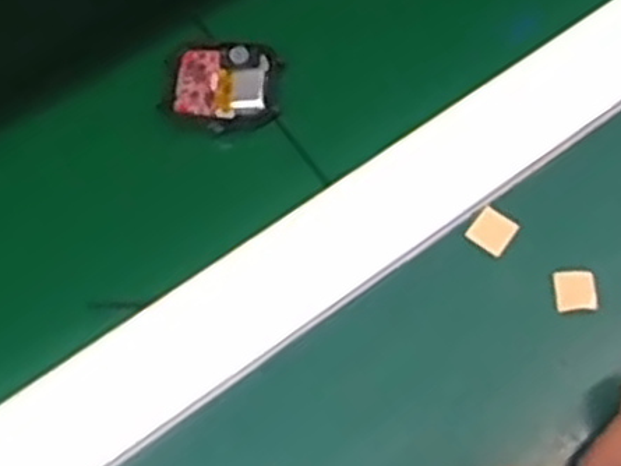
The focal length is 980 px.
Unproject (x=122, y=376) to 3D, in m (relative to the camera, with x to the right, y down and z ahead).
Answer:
(-0.170, 0.131, 0.959)

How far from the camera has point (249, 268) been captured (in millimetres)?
974

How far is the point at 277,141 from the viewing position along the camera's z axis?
1.115 metres

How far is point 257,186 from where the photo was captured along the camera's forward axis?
1082 mm

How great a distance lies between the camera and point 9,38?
105.2 centimetres

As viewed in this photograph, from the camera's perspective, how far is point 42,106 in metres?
1.058

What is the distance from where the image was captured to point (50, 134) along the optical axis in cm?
102.6

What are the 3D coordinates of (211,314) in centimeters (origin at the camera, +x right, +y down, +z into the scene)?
(-9.1, 7.7, 97.2)

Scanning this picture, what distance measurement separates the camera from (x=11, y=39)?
3.456ft

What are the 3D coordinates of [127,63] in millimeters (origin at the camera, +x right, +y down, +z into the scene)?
(-194, -185, 1096)

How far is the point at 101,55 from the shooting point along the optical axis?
1.092 m

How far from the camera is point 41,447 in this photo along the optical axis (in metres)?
0.927
